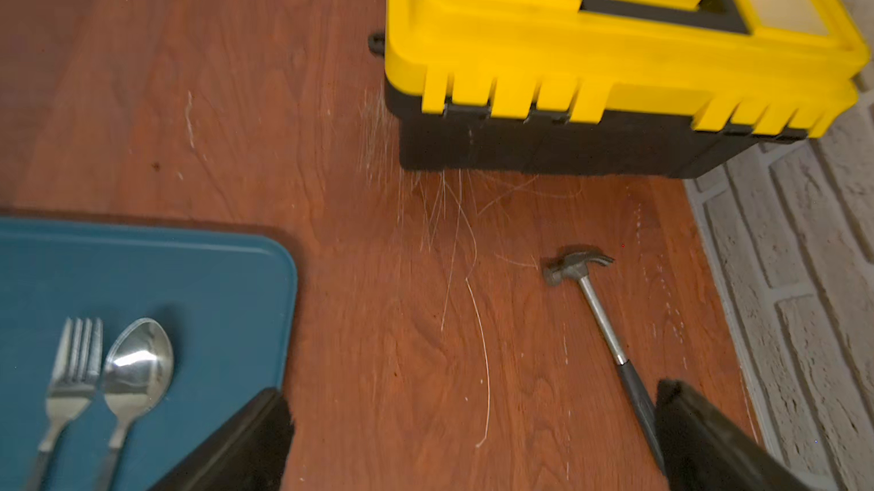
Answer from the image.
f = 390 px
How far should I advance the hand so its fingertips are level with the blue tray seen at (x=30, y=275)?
About 14.1 cm
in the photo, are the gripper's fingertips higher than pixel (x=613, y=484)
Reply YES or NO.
YES
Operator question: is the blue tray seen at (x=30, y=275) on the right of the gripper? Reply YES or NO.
NO
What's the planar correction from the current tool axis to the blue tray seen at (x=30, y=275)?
30.2 cm to the left, 7.4 cm down
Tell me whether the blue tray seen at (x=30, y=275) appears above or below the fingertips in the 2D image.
Above
